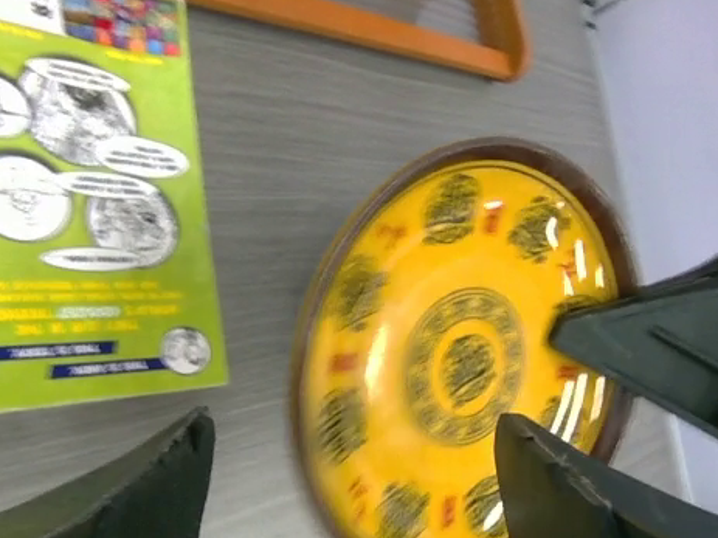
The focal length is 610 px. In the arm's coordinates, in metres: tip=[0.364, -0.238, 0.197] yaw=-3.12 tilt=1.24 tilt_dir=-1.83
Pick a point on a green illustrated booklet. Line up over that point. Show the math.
Green illustrated booklet: pixel (47, 264)
Going straight down, the gripper lands at: (307, 432)
Offset right in the image ~ -0.046 m
Offset up in the image ~ 0.078 m
Image right, in the arm's axes = (cos(yaw), sin(yaw)) = (cos(-3.12), sin(-3.12)) = (-1.000, -0.022)
Image up, in the arm's axes = (-sin(yaw), cos(yaw)) = (0.022, -1.000)
Move = offset right * image right + offset up * image up = -0.046 * (-1.000, -0.022) + 0.078 * (0.022, -1.000) = (0.048, -0.077) m
New position = tip + move = (0.364, -0.238) + (0.048, -0.077) = (0.412, -0.315) m
Distance to move = sqrt(0.048**2 + (-0.077)**2) = 0.091 m
Lined up before moving (within 0.02 m)? 0.091 >= 0.02, so no
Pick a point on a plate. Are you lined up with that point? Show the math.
Plate: pixel (442, 284)
Going straight down, the gripper lands at: (307, 432)
Offset right in the image ~ 0.047 m
Offset up in the image ~ 0.052 m
Image right, in the arm's axes = (cos(yaw), sin(yaw)) = (cos(-3.12), sin(-3.12)) = (-1.000, -0.022)
Image up, in the arm's axes = (-sin(yaw), cos(yaw)) = (0.022, -1.000)
Move = offset right * image right + offset up * image up = 0.047 * (-1.000, -0.022) + 0.052 * (0.022, -1.000) = (-0.046, -0.053) m
New position = tip + move = (0.364, -0.238) + (-0.046, -0.053) = (0.318, -0.291) m
Distance to move = sqrt((-0.046)**2 + (-0.053)**2) = 0.070 m
Lined up (within 0.02 m)? 0.070 >= 0.02, so no
